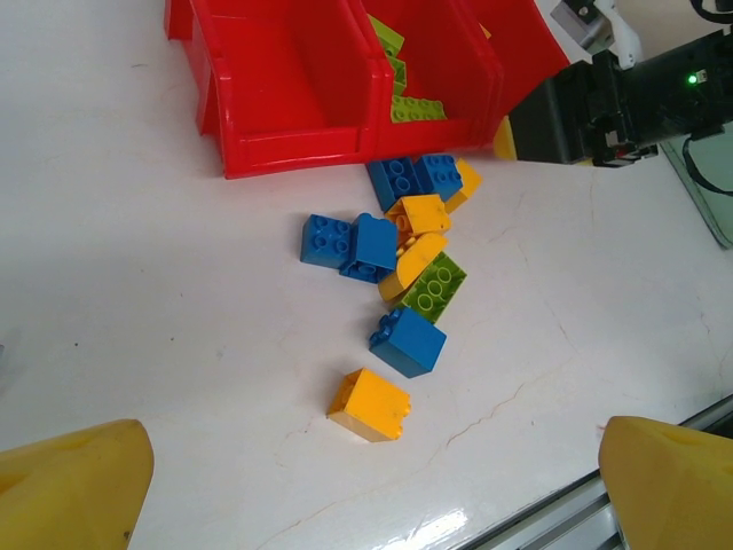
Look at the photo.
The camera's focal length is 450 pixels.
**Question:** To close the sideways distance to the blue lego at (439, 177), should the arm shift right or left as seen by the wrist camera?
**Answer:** right

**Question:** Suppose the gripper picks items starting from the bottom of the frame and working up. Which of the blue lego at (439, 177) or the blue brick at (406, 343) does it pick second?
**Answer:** the blue lego

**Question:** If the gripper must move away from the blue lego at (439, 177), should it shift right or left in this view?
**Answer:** left

